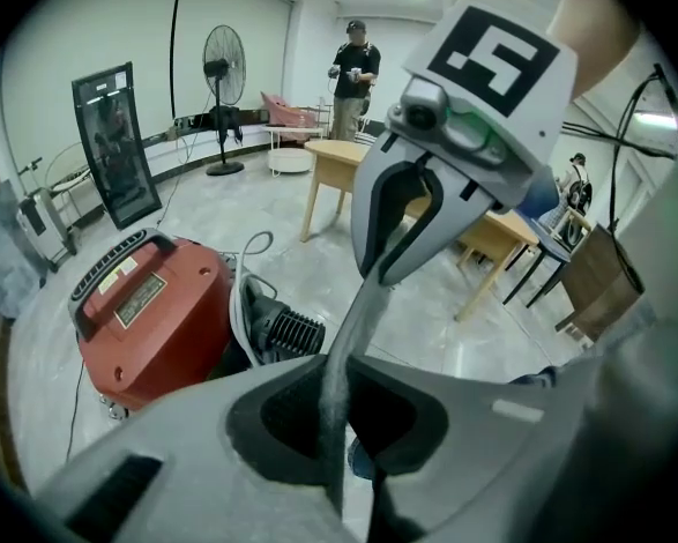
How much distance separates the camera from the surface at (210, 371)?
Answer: That's 5.4 in.
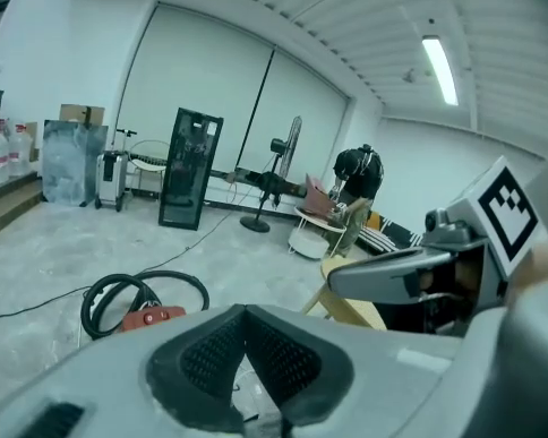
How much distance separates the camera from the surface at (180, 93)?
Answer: That's 68.8 in.
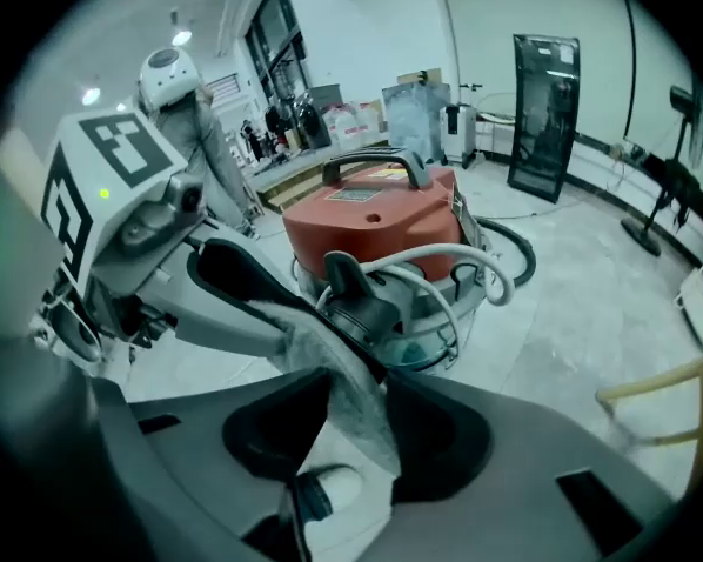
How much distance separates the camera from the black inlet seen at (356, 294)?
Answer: That's 5.7 in.
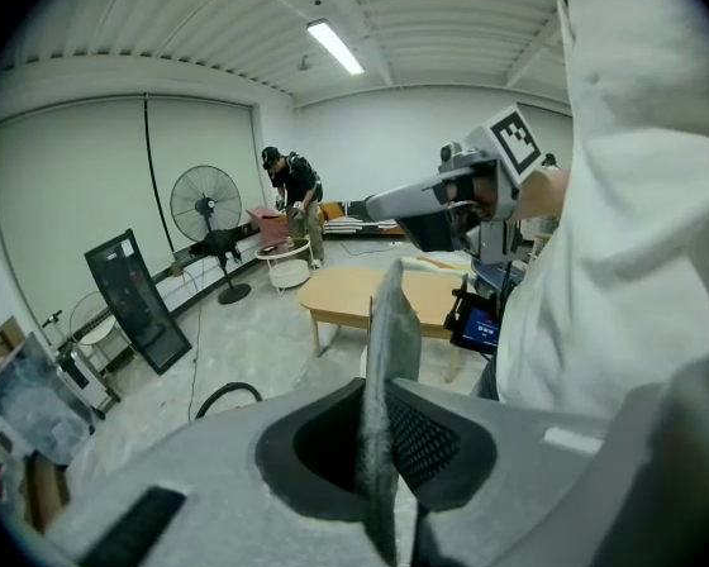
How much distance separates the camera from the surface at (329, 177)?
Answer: That's 144.6 in.
